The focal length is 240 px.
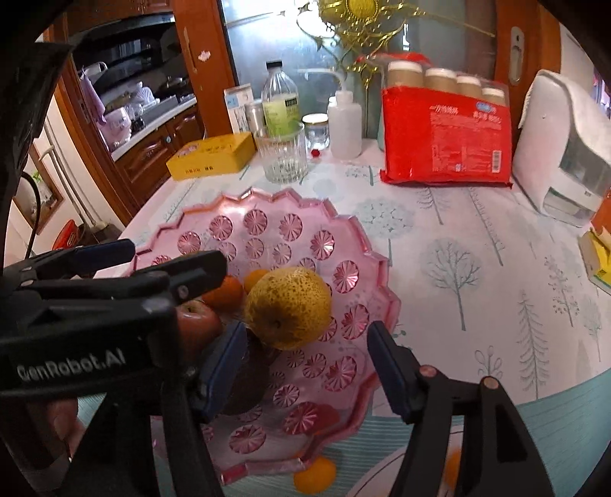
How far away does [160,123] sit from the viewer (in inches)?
40.30

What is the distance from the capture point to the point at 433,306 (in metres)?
0.22

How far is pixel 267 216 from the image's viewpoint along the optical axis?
257mm

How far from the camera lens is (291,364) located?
193 mm

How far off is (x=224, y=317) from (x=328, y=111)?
37.7cm

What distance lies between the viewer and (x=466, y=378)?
16.8 centimetres

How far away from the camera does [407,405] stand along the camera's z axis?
0.06m

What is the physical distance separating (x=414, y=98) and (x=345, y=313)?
30.8cm

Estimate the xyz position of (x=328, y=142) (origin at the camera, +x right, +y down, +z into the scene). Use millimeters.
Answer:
(45, -249, 438)

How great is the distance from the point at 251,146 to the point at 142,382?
19.22 inches

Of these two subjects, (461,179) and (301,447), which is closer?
(301,447)

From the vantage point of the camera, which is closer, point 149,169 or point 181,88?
point 149,169

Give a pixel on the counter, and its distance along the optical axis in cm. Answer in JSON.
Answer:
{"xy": [477, 267], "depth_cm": 24.0}

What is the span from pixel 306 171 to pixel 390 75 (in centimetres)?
22.2

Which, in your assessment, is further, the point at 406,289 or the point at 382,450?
the point at 406,289

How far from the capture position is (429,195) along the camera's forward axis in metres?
0.33

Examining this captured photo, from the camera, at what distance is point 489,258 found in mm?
245

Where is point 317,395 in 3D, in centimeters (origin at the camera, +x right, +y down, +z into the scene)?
(0.8, 9.5, 14.8)

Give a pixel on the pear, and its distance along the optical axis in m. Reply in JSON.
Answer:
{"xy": [288, 307], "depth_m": 0.164}
